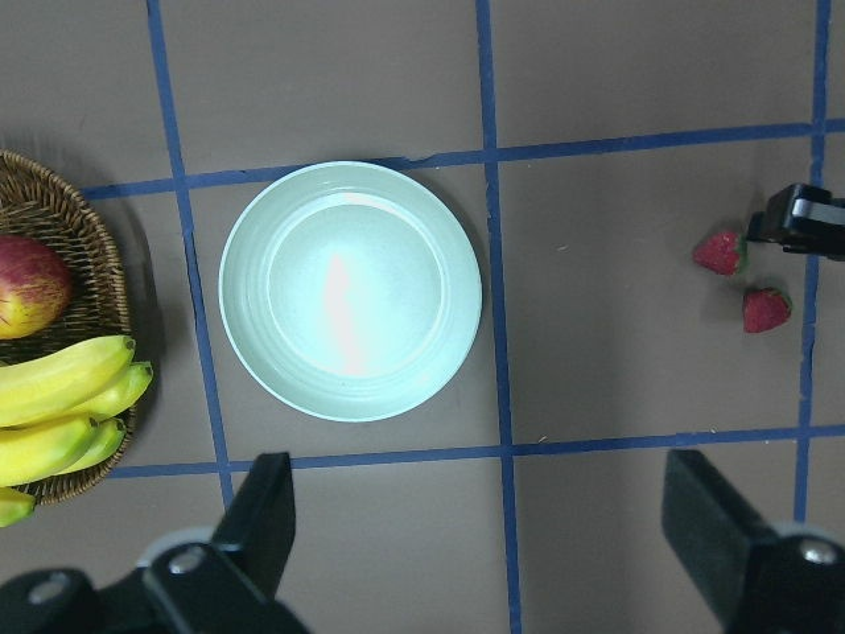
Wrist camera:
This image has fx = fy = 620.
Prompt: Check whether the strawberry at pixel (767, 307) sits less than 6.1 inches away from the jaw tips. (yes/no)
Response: no

